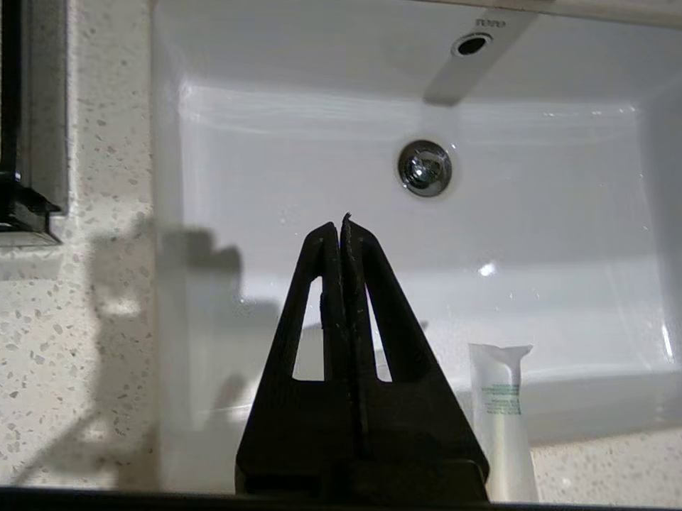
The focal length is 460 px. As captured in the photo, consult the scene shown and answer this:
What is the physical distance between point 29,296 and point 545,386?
386 millimetres

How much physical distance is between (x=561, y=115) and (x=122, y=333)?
42.0cm

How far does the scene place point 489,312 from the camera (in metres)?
0.419

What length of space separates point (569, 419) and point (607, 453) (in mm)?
43

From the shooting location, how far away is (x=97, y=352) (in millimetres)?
226

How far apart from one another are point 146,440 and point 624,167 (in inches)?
18.82

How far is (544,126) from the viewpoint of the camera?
1.445 feet

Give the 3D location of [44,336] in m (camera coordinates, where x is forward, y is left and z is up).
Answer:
(0.219, 0.149, -0.041)

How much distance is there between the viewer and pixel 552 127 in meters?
0.443

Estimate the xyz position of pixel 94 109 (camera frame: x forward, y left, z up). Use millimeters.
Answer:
(246, 137, 81)

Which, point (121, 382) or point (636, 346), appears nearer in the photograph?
point (121, 382)

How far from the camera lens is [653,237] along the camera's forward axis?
0.466m

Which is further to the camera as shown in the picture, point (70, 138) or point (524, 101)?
point (524, 101)

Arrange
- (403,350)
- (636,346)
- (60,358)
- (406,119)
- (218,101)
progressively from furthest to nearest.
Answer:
(636,346)
(406,119)
(218,101)
(60,358)
(403,350)

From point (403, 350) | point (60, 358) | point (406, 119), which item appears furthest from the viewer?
point (406, 119)

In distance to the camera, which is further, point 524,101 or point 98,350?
point 524,101

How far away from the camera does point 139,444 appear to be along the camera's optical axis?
22.6cm

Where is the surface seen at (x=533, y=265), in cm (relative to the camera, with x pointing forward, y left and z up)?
(43.4, -17.3, -0.9)

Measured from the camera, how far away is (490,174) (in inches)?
16.57

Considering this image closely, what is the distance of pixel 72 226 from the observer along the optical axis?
0.230 meters

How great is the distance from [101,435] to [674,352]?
0.488 metres

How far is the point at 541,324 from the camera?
0.431 m

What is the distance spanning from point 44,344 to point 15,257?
46 mm
